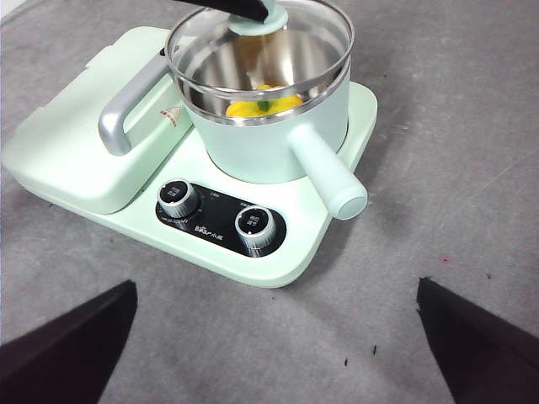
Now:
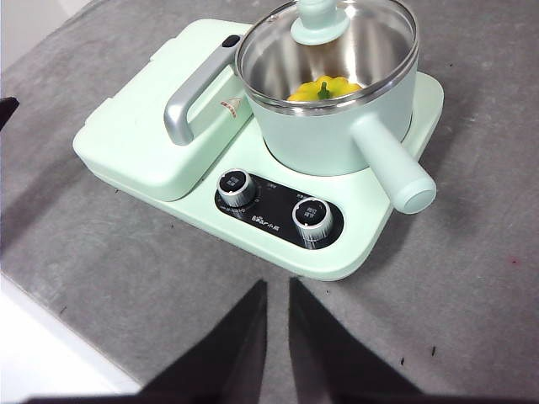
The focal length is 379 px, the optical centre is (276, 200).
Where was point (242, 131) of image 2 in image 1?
[183, 141]
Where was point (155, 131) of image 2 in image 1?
[90, 142]
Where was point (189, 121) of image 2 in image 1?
[127, 130]
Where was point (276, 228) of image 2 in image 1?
[220, 238]
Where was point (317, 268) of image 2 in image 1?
[261, 275]
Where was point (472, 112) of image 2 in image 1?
[404, 120]
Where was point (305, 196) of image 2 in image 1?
[248, 204]
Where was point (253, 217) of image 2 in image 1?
[196, 227]
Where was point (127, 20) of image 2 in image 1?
[62, 26]
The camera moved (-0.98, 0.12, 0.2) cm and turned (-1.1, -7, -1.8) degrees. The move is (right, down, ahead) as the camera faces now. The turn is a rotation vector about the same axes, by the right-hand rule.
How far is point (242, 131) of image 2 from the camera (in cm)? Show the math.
Same point in image 1: (183, 141)
Lens distortion: small
Corrected for the turn = (183, 141) rotated by (1.1, 7, 1.8) degrees = (233, 133)
Disparity in x = 233 − 242 = -9 px, too small to triangulate
Depth by eye ≈ 42.1 cm
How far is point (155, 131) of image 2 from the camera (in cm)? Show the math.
Same point in image 1: (90, 142)
Lens distortion: small
Corrected for the turn = (90, 142) rotated by (1.1, 7, 1.8) degrees = (146, 133)
Disparity in x = 146 − 155 = -9 px, too small to triangulate
Depth by eye ≈ 40.3 cm
